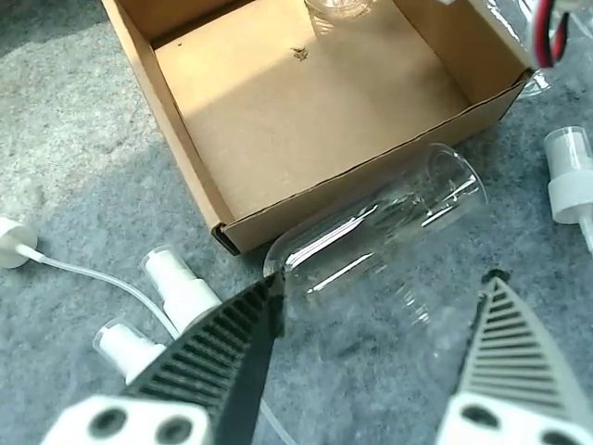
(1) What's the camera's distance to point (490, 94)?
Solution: 20.3 cm
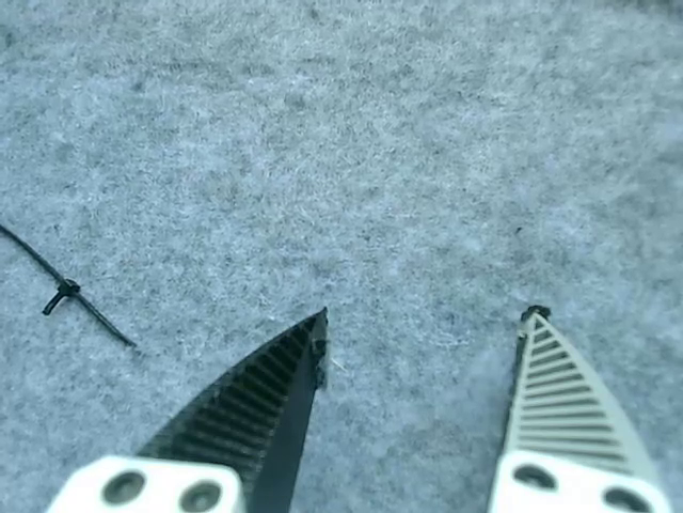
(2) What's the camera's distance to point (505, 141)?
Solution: 14.4 cm
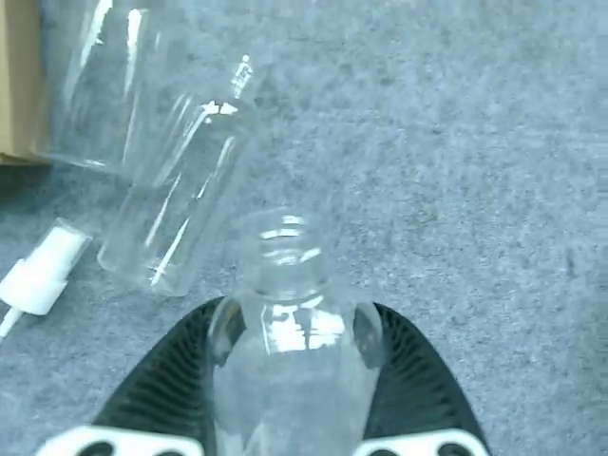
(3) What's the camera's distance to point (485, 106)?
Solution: 24.3 cm
